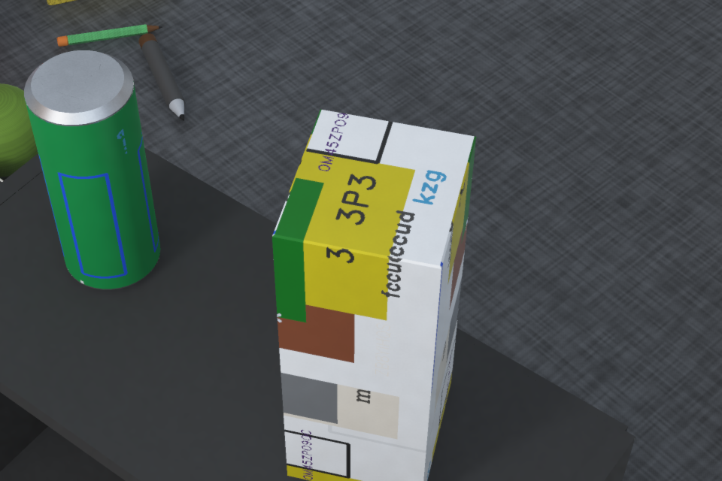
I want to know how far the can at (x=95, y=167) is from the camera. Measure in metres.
0.664 m
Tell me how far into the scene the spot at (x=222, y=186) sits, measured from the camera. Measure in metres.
1.108 m
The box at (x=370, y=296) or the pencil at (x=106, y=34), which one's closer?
The box
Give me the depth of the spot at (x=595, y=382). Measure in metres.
0.984 m
